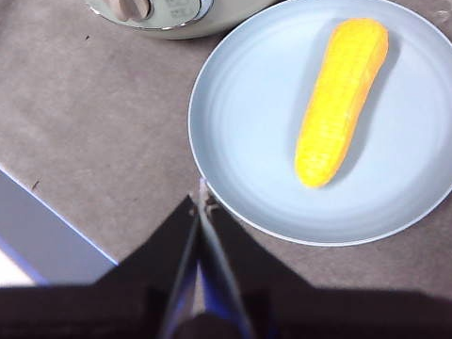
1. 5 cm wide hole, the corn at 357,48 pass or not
Yes.
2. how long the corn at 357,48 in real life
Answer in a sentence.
My estimate is 12.8 cm.
